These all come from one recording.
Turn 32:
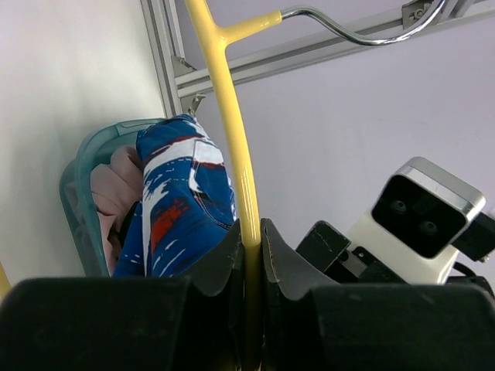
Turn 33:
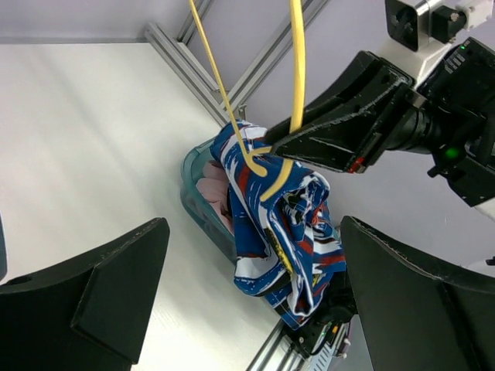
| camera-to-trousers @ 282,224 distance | 42.2 cm. |
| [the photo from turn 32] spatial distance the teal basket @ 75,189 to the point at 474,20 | 54.8 cm. |
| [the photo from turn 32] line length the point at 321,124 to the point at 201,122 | 27.3 cm. |
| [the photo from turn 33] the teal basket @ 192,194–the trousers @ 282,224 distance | 17.7 cm. |
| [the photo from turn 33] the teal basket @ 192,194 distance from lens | 51.6 cm. |
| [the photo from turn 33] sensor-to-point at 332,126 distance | 26.9 cm. |
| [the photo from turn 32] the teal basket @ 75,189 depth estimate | 33.8 cm. |
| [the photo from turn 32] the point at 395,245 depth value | 17.7 cm. |
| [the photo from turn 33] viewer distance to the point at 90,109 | 56.7 cm. |
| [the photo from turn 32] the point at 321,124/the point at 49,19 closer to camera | The point at 49,19. |
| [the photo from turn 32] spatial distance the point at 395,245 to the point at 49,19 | 49.2 cm. |
